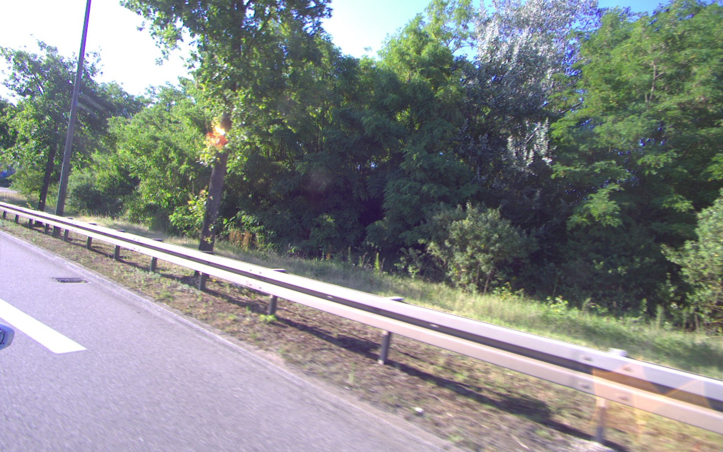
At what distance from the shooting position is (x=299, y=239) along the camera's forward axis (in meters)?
16.3

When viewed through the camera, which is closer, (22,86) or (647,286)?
(647,286)

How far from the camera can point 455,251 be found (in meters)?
10.9

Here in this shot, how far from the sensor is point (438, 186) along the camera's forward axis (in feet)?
42.4

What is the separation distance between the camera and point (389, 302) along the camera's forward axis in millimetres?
7915

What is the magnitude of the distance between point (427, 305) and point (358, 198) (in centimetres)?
802

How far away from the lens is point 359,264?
12.7 metres

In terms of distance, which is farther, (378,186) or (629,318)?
(378,186)

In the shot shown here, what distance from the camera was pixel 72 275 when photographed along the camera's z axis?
7573 millimetres

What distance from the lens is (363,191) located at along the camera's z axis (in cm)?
1547

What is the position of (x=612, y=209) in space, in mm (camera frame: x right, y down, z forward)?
(6754, -700, 10061)

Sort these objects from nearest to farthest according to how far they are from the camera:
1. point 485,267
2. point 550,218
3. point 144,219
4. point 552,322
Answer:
1. point 552,322
2. point 485,267
3. point 550,218
4. point 144,219

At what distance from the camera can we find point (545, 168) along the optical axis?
11943 mm

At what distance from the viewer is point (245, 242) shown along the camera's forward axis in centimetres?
1562

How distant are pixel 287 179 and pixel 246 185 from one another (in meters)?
2.47

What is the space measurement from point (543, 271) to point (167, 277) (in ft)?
34.4

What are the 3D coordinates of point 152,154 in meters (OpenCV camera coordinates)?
(-12.02, -4.44, 21.17)

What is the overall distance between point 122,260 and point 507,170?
11315mm

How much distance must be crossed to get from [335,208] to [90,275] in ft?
40.7

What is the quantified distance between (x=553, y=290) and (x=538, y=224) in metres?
2.44

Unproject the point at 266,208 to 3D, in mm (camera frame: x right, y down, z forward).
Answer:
(-4897, -1343, 18833)

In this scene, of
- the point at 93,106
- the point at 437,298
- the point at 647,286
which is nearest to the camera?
the point at 437,298

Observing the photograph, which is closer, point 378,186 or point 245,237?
point 378,186
